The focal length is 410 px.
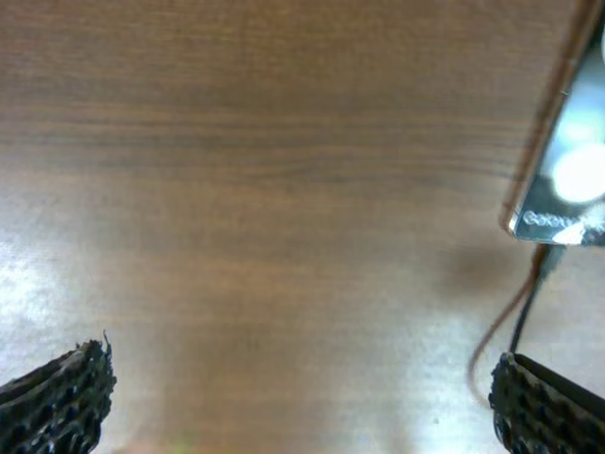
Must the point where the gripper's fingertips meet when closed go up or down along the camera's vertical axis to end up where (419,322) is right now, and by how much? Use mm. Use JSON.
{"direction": "down", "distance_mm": 29}

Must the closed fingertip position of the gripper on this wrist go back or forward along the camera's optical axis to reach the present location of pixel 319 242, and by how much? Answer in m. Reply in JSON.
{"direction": "forward", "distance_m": 0.142}

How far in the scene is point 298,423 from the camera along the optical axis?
309 millimetres

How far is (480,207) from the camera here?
0.231 metres

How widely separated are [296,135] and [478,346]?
19.4 centimetres

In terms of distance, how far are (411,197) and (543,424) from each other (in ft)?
0.518

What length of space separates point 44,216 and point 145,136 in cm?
7.4

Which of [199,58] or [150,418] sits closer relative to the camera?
[199,58]

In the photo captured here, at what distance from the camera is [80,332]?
25.9 centimetres

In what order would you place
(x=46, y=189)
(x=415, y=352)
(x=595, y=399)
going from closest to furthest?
(x=595, y=399) < (x=46, y=189) < (x=415, y=352)

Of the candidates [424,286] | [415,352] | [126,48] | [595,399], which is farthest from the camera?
[415,352]

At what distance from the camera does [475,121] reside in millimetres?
208

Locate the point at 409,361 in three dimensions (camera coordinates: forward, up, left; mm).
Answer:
(284, -94, -75)

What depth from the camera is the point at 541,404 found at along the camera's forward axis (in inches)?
3.13

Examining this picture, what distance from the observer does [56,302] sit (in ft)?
0.815

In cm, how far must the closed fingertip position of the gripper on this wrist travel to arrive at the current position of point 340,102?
14.4

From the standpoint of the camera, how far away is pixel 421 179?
8.73 inches

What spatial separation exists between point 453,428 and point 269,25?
315 millimetres

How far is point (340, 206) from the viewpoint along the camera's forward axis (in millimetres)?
227

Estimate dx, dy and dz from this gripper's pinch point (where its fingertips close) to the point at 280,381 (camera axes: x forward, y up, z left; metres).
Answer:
(0.192, -0.075, 0.016)

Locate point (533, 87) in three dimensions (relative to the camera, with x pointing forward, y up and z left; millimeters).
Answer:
(201, 70, -116)

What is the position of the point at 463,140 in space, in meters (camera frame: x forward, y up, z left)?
(0.213, 0.045, -0.084)

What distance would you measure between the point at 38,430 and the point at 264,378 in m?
0.226

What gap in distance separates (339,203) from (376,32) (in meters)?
0.087

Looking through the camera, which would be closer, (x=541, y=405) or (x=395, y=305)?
(x=541, y=405)

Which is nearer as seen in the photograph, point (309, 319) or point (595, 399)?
point (595, 399)

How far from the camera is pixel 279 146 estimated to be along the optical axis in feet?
0.690
